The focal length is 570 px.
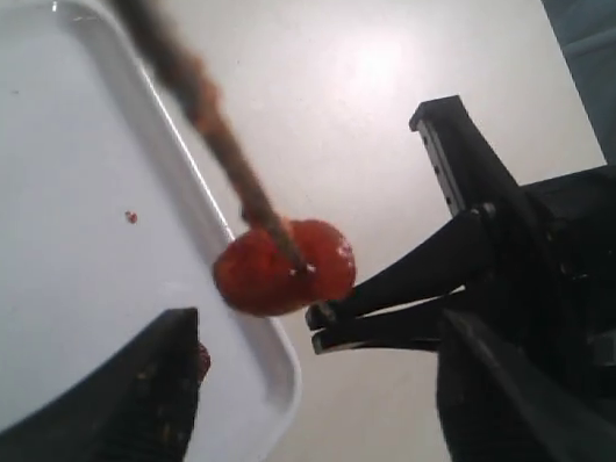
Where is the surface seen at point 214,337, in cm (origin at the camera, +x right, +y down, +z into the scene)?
(-5.1, 5.8, 31.6)

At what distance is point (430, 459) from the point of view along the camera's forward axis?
433 millimetres

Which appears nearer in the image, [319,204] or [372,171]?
[319,204]

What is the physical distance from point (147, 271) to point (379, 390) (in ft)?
0.641

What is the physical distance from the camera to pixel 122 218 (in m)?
0.288

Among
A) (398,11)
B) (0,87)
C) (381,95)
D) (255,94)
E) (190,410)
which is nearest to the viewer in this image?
(190,410)

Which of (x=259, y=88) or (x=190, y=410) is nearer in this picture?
(x=190, y=410)

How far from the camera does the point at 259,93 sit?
371mm

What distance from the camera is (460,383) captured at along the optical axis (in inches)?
4.18

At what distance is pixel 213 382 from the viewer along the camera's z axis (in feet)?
1.023

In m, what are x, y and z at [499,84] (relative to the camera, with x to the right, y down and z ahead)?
(0.216, -0.166, 0.637)

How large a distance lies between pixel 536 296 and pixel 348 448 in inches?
9.02

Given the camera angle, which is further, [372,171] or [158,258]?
[372,171]

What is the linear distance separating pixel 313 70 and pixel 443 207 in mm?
179

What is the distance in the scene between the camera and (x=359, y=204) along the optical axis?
0.424 metres

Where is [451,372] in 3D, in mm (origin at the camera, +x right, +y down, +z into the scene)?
(27, 27, 111)

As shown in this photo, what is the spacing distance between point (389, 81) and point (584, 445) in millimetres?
438

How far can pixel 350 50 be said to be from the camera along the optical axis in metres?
0.448

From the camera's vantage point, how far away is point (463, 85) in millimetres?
575

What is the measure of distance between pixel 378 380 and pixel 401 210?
0.135 m

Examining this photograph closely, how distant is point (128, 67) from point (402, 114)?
0.259m

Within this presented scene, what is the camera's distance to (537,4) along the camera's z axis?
77.6cm

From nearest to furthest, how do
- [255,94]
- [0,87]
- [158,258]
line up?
[0,87] → [158,258] → [255,94]
